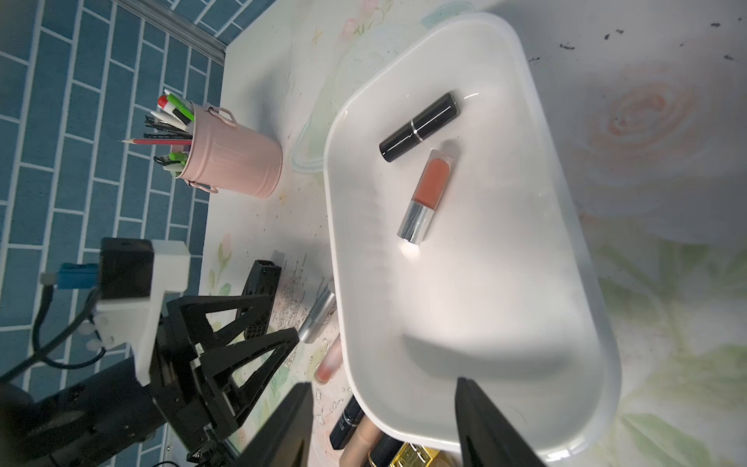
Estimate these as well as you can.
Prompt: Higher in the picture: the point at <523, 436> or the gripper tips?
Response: The gripper tips.

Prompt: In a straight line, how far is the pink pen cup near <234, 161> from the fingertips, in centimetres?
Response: ~35.9cm.

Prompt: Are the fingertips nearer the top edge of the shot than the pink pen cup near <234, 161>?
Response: No.

